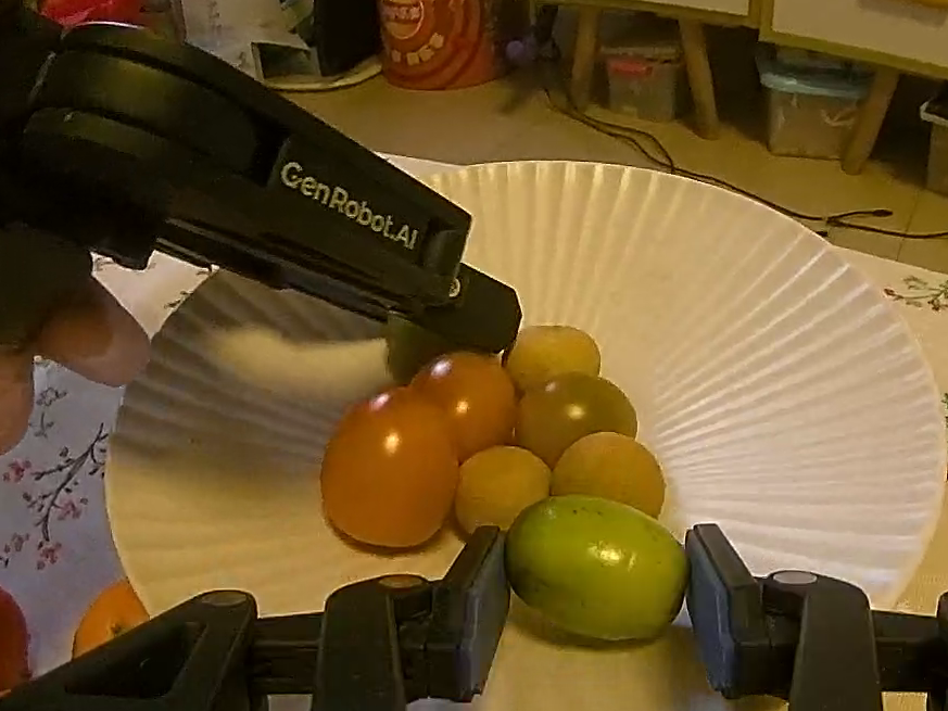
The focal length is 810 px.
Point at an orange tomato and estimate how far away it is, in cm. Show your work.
Position in the image: (387, 474)
Endpoints: (377, 546), (403, 388)
Size in the image = √((403 − 377)² + (546 − 388)²) = 160 px
Actual size ≈ 3.8 cm
Depth = focal length × actual size ÷ size in the image = 810 × 3.8 ÷ 160 = 19.2 cm
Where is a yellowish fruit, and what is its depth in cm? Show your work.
Position in the image: (604, 465)
Endpoints: (559, 458), (664, 482)
Size in the image = √((664 − 559)² + (482 − 458)²) = 108 px
Actual size ≈ 2.5 cm
Depth = focal length × actual size ÷ size in the image = 810 × 2.5 ÷ 108 = 18.8 cm
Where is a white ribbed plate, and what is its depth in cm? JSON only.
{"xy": [779, 386], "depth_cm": 21.9}
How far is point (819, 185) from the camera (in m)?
1.064
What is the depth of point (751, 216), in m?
0.255
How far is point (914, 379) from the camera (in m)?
0.195
